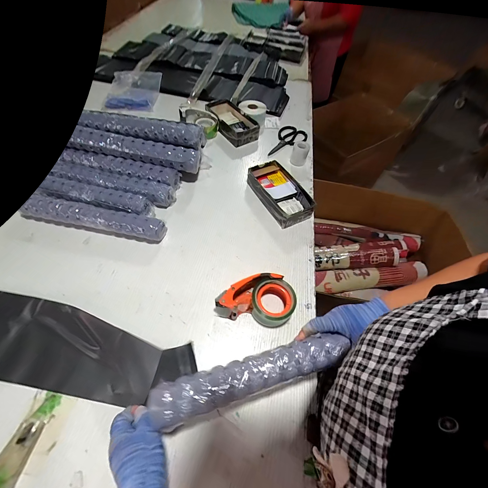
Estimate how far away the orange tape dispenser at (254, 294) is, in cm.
49.8
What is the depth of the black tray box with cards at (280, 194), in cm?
67.7
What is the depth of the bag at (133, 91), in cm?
96.3
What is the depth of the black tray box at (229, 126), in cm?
86.8
